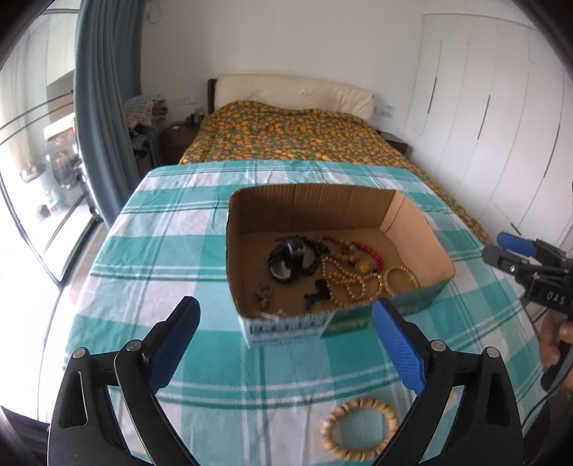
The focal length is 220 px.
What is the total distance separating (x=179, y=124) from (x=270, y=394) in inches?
97.35

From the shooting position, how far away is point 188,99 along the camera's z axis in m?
1.828

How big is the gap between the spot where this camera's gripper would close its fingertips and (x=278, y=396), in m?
0.152

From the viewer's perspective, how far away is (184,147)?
6.436ft

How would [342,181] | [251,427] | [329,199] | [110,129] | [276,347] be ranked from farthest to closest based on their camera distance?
[110,129], [342,181], [329,199], [276,347], [251,427]

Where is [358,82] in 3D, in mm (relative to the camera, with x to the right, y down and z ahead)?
(820, -1716, 1915)

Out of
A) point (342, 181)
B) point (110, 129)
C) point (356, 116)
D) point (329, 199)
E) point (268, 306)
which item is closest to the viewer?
point (268, 306)

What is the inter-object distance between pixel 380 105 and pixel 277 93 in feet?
4.172

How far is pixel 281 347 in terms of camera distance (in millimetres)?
240

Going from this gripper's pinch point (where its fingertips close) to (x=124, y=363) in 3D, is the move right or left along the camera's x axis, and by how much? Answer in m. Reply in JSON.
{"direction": "left", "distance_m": 0.056}

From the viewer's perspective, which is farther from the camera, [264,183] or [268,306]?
[264,183]

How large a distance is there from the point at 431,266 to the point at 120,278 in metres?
0.490

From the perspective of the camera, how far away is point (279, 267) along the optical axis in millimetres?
310

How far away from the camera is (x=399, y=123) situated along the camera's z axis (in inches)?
90.52

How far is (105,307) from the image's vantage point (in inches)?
9.31

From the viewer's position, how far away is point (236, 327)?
25.4cm

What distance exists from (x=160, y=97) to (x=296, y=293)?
95.50 inches

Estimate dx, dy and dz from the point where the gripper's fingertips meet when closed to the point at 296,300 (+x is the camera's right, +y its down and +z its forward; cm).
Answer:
(1.7, 4.8, 15.6)

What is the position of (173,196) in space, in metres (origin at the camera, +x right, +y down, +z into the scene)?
(-0.252, -0.093, 0.454)

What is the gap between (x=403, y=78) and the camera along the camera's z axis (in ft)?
6.148

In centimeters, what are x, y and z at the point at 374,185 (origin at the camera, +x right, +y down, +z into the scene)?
(24.7, -14.2, 56.3)

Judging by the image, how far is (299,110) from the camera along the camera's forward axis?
1.878 m

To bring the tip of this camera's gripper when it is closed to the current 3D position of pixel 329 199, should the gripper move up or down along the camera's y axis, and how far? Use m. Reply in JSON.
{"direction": "up", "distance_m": 0.096}

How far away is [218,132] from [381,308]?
186.0 centimetres

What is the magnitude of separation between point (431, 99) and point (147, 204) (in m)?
2.814

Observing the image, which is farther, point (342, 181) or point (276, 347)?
point (342, 181)

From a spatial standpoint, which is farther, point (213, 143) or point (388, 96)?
point (388, 96)
